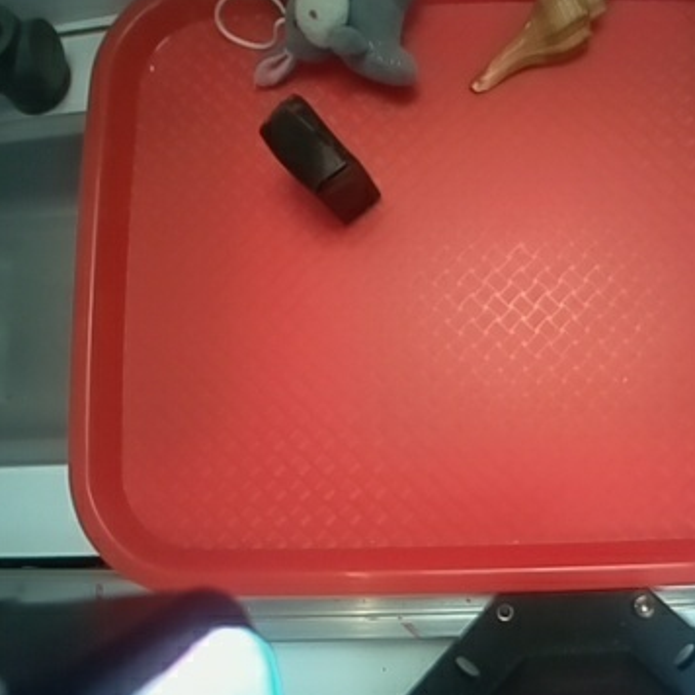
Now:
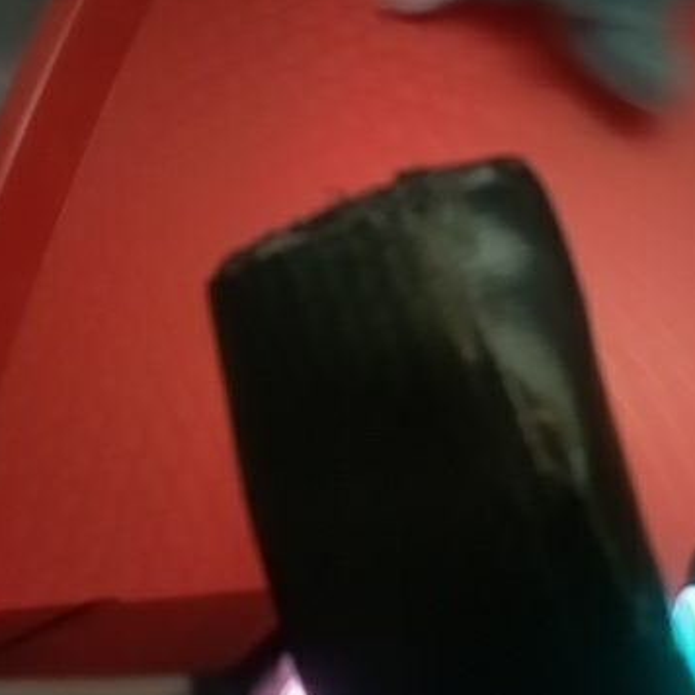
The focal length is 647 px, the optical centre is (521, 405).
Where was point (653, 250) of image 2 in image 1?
[438, 152]
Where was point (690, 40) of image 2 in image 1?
[420, 42]
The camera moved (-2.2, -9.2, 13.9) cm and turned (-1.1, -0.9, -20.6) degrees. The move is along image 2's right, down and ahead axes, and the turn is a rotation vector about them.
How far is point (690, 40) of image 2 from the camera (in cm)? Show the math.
In image 1: (420, 42)
Lens distortion: too large to triangulate
Estimated depth: about 16.1 cm
